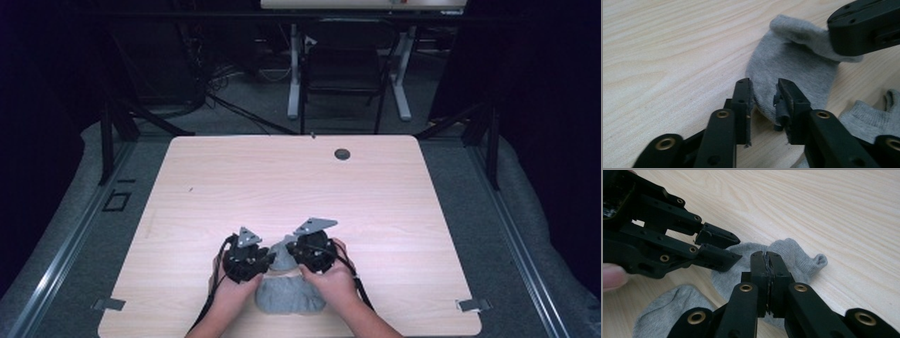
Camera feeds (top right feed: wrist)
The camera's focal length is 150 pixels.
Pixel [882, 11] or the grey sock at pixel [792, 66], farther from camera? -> the grey sock at pixel [792, 66]
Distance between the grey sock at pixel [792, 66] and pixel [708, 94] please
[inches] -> 3.0 in
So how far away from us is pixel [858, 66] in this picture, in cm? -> 15.8 cm
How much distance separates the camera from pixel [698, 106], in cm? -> 11.9 cm
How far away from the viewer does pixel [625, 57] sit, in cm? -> 13.0 cm
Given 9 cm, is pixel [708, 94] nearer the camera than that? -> no
